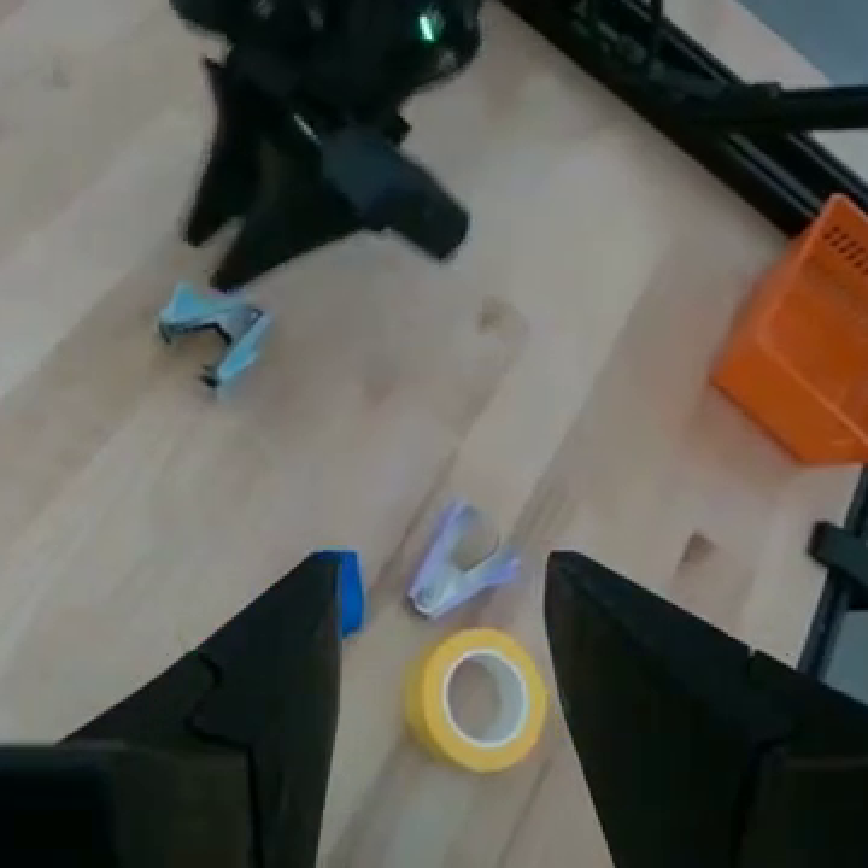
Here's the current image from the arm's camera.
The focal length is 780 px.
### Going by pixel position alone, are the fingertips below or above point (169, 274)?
Below

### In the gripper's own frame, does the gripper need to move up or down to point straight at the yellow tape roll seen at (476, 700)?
Down

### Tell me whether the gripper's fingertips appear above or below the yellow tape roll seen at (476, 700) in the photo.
Above

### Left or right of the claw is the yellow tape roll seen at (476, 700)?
Right

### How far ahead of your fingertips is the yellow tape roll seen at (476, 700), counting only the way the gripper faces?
About 21.3 centimetres

